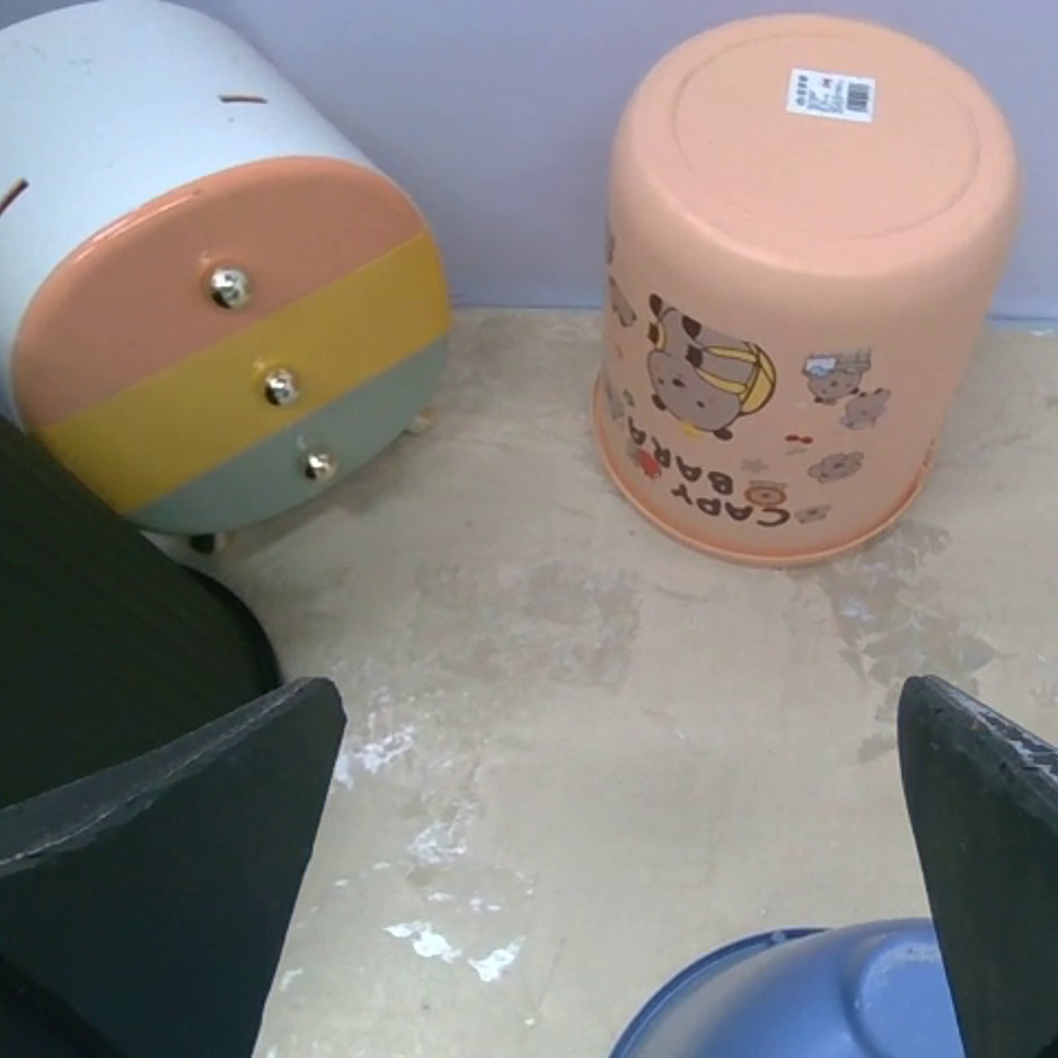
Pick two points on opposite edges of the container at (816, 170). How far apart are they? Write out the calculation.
Actual span ≈ 19.3 cm
Edge pixels: (608, 275), (988, 306)
Apparent span = sqrt((988 - 608)^2 + (306 - 275)^2) = 381 px
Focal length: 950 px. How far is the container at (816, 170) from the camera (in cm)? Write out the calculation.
Distance = focal length * actual span / apparent span = 950 * 19.3 / 381 = 48.1 cm
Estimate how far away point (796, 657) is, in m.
0.593
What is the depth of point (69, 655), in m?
0.371
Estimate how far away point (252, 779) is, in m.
0.115
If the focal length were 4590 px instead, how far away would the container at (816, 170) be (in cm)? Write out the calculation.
Distance = focal length * actual span / apparent span = 4590 * 19.3 / 381 = 232.5 cm
